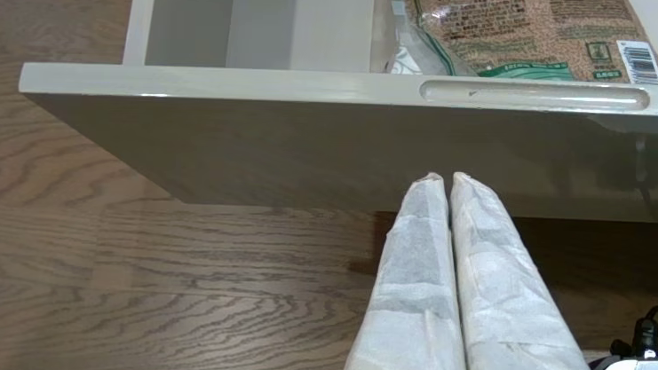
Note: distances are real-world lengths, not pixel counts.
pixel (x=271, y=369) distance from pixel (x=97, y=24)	68.0 cm
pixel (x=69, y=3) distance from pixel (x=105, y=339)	60.5 cm
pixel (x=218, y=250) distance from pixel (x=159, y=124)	58.7 cm
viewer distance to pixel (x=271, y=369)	87.0 cm
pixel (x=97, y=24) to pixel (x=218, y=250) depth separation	15.5 cm
